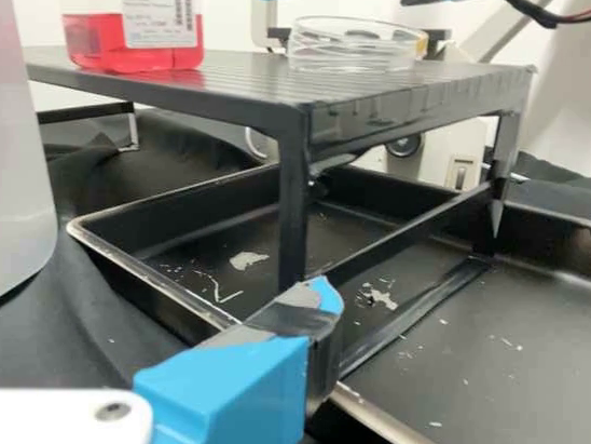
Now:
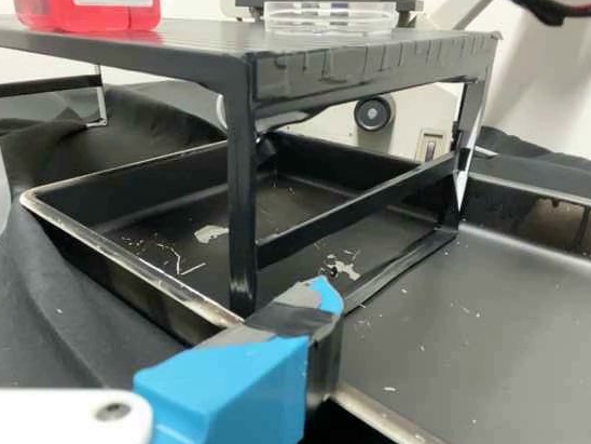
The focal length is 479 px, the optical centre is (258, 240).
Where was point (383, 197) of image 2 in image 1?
[424, 227]
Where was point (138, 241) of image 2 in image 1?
[176, 268]
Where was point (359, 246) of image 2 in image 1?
[395, 275]
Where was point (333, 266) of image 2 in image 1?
[370, 295]
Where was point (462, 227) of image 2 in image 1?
[497, 256]
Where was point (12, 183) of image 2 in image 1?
[58, 211]
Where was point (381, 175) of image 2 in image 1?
[413, 202]
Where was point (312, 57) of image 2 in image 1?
[361, 103]
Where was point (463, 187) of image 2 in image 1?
[499, 216]
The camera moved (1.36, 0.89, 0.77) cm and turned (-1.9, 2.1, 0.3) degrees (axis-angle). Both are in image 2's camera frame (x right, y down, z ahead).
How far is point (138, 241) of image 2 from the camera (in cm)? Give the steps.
In image 1: (176, 268)
Lens distortion: small
Corrected for the turn = (176, 268) rotated by (1.9, -2.1, -0.3) degrees = (158, 253)
Shift in x = 158 - 138 = 20 px
Pixels from centre = 158 - 258 = -100 px
Depth = (focal length * move right - pixels from centre * move ahead) / shift = (479 * 1.36 - (-100) * 0.77) / 20 = (651.44 - (-77)) / 20 = 728.44 / 20 = 36.4 cm
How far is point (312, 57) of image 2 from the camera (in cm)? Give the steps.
In image 1: (361, 103)
Lens distortion: small
Corrected for the turn = (361, 103) rotated by (1.9, -2.1, -0.3) degrees = (343, 86)
Shift in x = 343 - 312 = 31 px
Pixels from centre = 343 - 258 = 85 px
Depth = (focal length * move right - pixels from centre * move ahead) / shift = (479 * 1.36 - 85 * 0.77) / 31 = (651.44 - 65.45) / 31 = 585.99 / 31 = 18.9 cm
